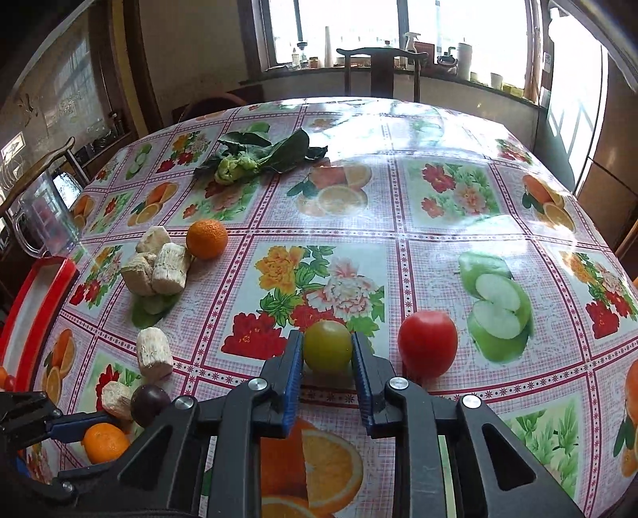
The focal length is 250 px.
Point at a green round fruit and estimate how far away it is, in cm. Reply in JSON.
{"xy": [326, 338], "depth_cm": 11.0}
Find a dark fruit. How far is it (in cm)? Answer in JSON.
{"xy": [149, 400], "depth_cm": 9.3}
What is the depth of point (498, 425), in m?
0.050
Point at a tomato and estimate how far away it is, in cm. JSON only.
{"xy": [428, 338], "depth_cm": 10.4}
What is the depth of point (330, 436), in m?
0.100
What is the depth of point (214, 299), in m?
0.160
